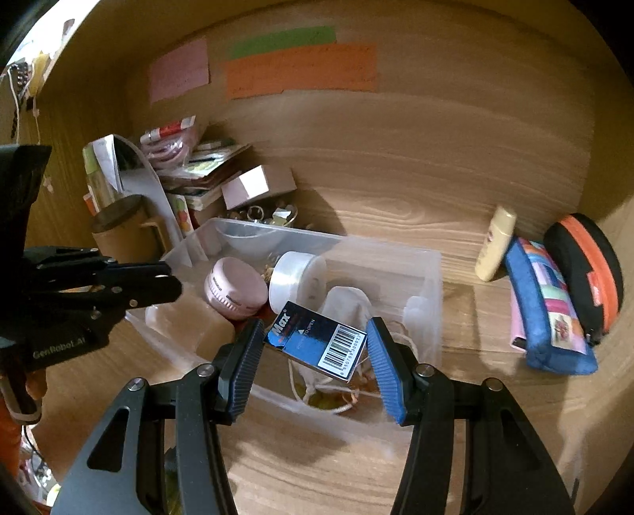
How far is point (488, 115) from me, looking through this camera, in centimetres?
About 18.7 centimetres

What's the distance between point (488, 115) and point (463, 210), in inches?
About 5.2 inches

